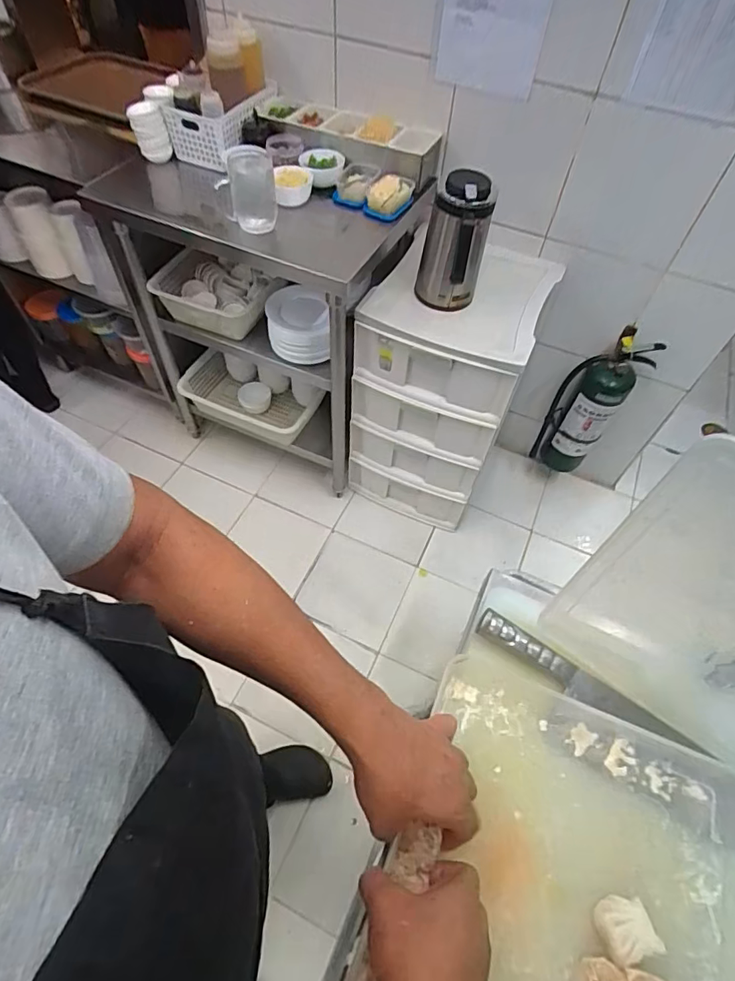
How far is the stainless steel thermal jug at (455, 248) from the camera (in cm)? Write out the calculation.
Opposite edges: (472, 168), (438, 310)
Real span ≈ 31.2 cm
Span in the image = sqrt((472 - 438)^2 + (310 - 168)^2) = 146 px
Focal length ≈ 500 px
Distance from the camera = focal length * real span / span in the image = 500 * 31.2 / 146 = 106.8 cm
